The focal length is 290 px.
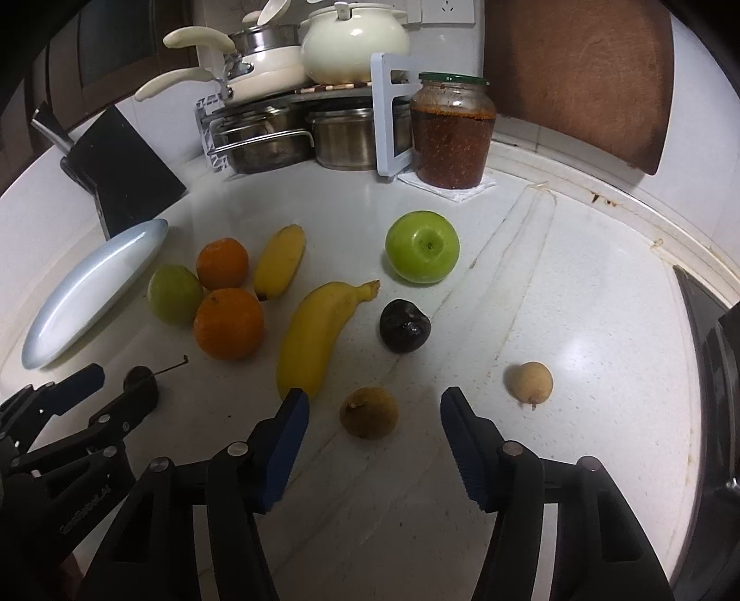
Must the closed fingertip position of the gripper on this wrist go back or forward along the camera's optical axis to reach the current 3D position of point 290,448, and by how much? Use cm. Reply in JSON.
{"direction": "back", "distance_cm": 4.2}

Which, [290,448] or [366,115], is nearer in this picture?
[290,448]

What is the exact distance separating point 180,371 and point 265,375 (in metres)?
0.070

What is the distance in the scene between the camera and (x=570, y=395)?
0.137 m

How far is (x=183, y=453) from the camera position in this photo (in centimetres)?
12.5

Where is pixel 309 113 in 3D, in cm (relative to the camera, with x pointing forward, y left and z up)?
(32.4, 9.3, 29.4)

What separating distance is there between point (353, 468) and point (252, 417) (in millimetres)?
63

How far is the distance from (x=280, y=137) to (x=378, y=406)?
40.9 cm

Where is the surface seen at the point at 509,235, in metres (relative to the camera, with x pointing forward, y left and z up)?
(0.247, -0.132, 0.081)

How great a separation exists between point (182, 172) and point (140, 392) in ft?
1.725

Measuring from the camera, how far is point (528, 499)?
2.02 inches

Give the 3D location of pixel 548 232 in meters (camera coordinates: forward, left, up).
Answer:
(0.253, -0.185, 0.090)

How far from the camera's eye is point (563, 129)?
9.85 inches

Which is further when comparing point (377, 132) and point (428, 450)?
point (377, 132)

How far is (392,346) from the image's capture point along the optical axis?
0.159m

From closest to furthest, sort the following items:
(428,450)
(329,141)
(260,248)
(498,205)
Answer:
(428,450)
(260,248)
(498,205)
(329,141)

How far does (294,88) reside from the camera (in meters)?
0.316

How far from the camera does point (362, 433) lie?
0.124 m

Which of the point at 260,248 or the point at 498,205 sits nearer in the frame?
the point at 260,248

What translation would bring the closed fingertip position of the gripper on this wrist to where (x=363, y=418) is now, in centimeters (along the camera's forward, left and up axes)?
(-0.7, 0.6, -0.8)

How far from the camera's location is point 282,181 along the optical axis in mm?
370

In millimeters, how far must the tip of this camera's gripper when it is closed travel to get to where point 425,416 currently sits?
31

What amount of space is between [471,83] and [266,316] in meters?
0.307

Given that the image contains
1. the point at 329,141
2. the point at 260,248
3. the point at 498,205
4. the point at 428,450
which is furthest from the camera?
the point at 329,141

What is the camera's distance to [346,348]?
172 millimetres

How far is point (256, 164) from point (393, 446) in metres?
0.468

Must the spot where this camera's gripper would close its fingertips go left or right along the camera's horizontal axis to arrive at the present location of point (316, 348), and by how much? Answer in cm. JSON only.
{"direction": "left", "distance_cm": 3.2}
